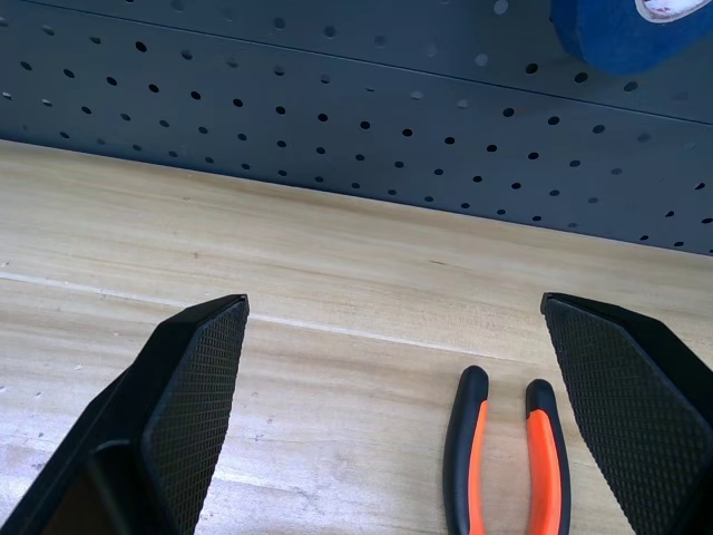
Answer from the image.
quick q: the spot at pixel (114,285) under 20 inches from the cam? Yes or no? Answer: yes
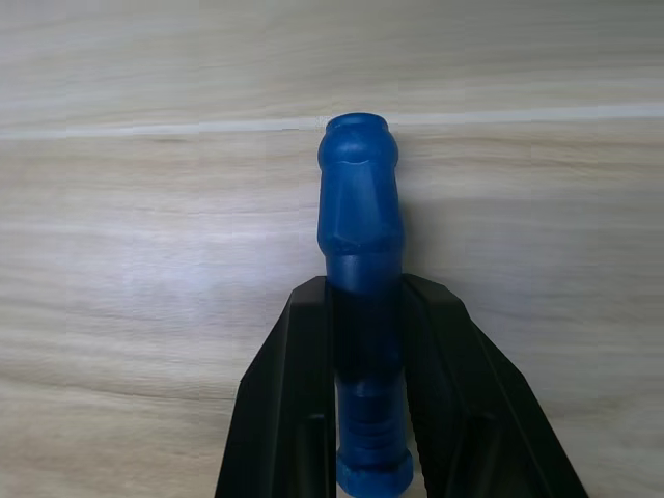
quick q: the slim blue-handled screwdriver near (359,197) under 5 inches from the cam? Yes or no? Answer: yes
